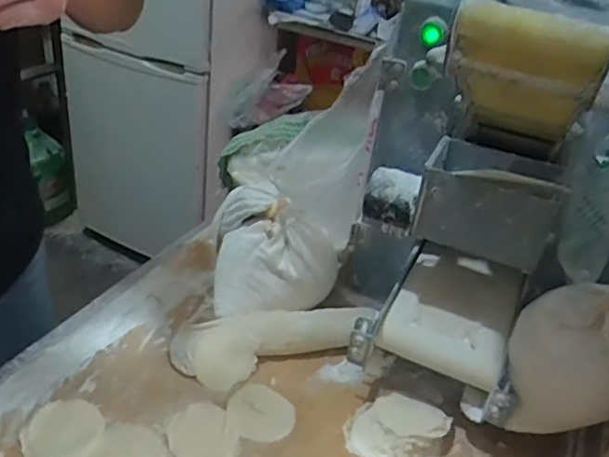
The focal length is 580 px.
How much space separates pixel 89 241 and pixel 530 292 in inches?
69.65

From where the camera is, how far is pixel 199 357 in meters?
0.675

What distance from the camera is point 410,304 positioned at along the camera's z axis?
0.672m

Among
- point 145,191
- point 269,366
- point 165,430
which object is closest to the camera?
point 165,430

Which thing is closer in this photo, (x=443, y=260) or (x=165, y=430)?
(x=165, y=430)

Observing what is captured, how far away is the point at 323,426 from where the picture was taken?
0.645 meters

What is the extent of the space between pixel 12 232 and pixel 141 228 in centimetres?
129.2

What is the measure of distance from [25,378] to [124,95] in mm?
1258

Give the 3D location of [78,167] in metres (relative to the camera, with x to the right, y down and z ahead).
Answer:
(-0.777, -0.210, 1.986)

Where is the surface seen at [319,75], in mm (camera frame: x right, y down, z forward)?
(47, -487, 1849)

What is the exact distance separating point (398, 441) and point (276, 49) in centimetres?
147.0

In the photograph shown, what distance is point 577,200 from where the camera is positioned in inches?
22.29

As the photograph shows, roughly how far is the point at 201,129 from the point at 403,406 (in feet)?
4.004

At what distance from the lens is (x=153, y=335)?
72.5cm

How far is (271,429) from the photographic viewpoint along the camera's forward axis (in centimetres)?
62.6

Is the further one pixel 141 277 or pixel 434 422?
pixel 141 277

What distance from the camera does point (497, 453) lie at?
638 millimetres

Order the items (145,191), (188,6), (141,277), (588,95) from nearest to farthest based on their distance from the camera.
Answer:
(588,95), (141,277), (188,6), (145,191)

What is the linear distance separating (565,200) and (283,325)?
35.1 centimetres

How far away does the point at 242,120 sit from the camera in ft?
5.665

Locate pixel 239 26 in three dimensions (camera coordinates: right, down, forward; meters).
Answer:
(-0.188, -0.579, 1.666)

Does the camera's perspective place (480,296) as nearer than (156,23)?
Yes

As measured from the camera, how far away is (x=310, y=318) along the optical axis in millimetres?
729
